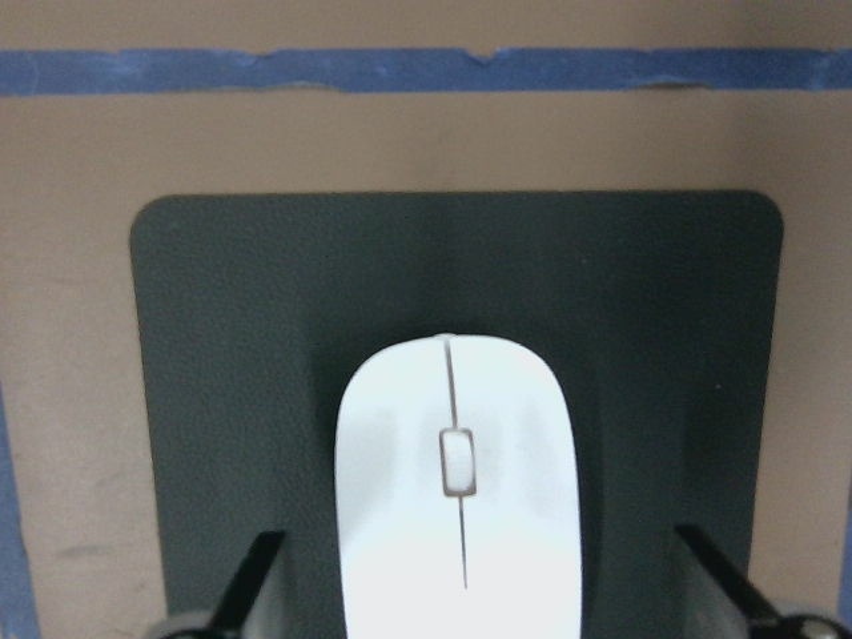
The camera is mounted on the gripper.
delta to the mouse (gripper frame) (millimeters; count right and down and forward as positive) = [-5, -15, -6]
